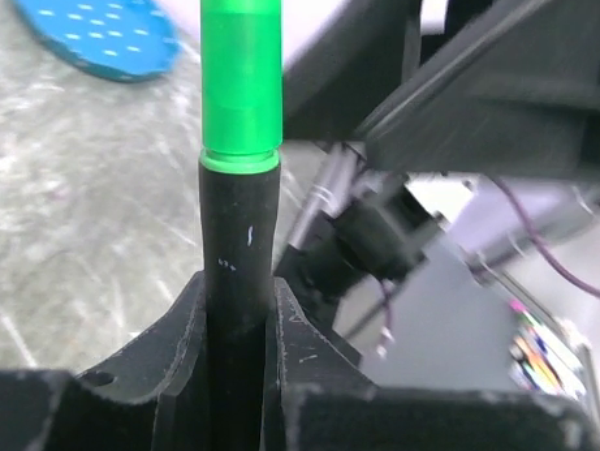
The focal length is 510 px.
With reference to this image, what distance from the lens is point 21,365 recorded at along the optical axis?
326mm

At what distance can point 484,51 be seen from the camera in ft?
0.403

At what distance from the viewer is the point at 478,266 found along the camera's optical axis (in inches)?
31.65

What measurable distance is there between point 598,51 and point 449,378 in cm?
52.9

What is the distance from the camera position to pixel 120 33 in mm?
581

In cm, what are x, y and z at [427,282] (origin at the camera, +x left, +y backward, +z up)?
(-17.2, -70.3, -7.7)

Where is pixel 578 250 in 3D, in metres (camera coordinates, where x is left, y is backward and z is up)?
(-0.470, -0.888, -0.043)

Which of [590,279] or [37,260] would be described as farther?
[590,279]

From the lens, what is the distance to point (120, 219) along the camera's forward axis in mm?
444

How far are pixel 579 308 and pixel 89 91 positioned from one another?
2.899 feet

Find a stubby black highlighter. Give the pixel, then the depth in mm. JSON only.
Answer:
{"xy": [238, 263], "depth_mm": 101}

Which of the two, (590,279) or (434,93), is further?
(590,279)

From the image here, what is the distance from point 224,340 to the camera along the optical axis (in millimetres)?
109

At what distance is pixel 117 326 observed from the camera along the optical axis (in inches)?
15.19

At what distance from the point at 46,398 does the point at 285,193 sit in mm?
588

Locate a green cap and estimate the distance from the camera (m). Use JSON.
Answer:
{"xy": [240, 67], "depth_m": 0.087}

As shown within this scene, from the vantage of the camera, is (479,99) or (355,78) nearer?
(479,99)

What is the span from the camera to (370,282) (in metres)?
0.618

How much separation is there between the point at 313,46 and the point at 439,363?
51.9 centimetres
